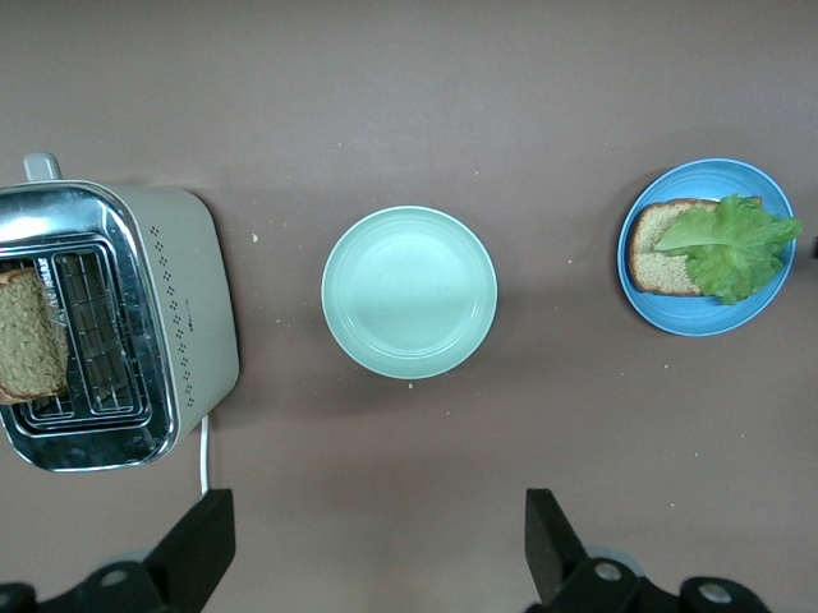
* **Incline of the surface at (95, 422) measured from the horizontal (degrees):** 8
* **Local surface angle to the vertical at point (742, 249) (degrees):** 85
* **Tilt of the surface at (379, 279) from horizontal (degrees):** 2
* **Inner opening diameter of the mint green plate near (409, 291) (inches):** 7.3
